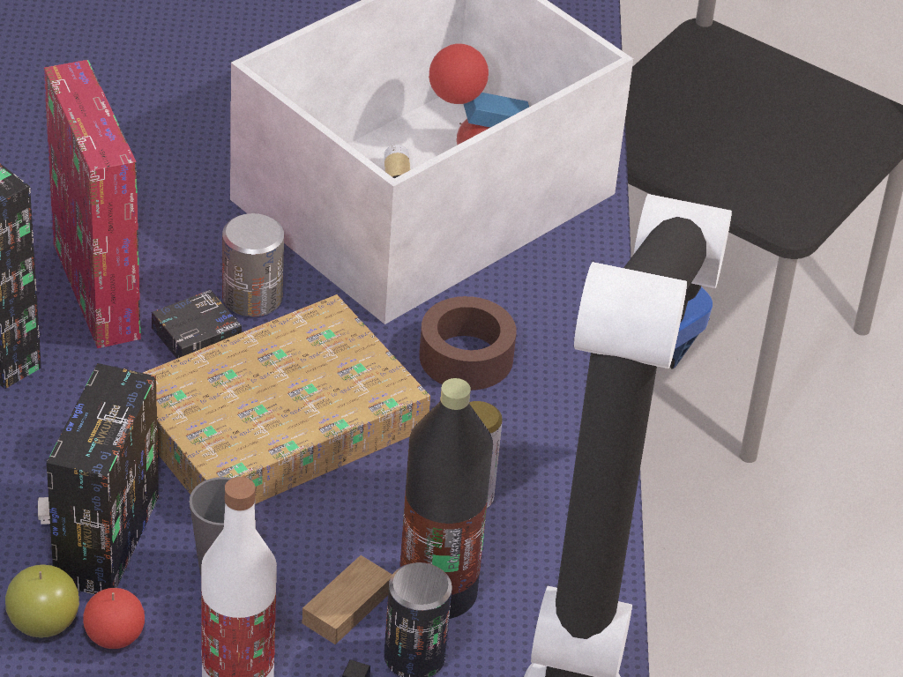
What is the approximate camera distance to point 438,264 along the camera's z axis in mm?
3207

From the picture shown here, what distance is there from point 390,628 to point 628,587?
0.304 m

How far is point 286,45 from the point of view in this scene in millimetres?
3239

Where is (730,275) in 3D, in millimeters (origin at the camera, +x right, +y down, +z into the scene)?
(478, -108, 4478)

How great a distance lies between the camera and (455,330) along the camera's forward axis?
318.0 centimetres

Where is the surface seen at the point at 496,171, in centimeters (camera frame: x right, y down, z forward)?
(5.4, -20.3, 318.1)

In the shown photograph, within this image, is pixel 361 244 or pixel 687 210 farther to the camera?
pixel 361 244

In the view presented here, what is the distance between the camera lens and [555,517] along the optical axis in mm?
2979

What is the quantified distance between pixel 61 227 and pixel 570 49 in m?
0.684

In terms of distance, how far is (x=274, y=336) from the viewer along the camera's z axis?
3.088 m

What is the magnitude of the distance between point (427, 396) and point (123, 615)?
475 mm

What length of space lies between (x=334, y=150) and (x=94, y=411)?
0.504 metres

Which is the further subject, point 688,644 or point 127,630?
point 688,644

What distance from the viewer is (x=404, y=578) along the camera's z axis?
2735 mm

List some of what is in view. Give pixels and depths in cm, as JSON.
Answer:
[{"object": "box", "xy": [284, 401], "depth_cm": 300.9}]

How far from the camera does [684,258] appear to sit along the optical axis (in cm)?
256.4

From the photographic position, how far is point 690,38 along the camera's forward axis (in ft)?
13.762

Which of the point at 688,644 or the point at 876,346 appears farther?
the point at 876,346
